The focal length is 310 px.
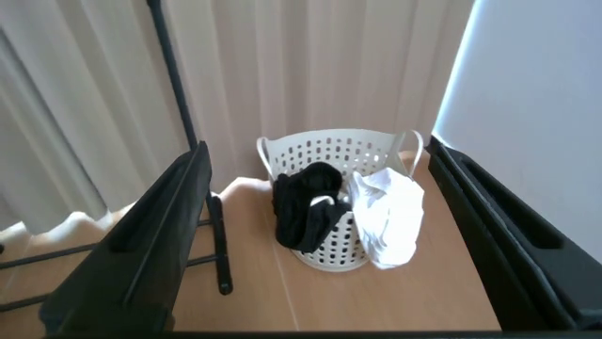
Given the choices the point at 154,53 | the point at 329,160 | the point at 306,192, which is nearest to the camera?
the point at 306,192

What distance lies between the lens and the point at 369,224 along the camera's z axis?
740mm

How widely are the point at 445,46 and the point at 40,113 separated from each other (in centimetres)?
135.8

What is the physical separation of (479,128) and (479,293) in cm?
60.6

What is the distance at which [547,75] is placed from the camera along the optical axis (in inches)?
35.25

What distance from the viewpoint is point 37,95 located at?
0.837 meters

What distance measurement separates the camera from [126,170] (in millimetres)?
1116

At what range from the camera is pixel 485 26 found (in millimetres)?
1068

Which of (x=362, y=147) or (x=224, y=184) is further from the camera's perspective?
(x=224, y=184)

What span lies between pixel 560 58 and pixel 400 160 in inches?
20.41

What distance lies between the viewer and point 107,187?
1.090 metres

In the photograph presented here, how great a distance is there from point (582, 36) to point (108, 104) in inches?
53.22

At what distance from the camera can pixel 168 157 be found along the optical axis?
3.680 ft

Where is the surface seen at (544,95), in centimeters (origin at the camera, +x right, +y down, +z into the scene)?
(74.1, -21.9, 91.4)

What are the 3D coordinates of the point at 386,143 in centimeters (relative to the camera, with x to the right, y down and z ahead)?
(28.6, -8.1, 99.8)

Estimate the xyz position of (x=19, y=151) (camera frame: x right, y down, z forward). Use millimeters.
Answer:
(-866, -54, 946)

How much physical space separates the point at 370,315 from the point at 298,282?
0.764 feet

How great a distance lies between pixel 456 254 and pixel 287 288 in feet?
1.909

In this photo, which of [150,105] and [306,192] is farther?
[150,105]

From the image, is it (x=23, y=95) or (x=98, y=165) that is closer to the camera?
(x=23, y=95)

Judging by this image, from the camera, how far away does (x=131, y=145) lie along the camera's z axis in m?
1.051

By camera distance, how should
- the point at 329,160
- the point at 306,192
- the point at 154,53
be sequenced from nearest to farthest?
the point at 306,192
the point at 154,53
the point at 329,160

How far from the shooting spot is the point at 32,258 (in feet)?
3.351
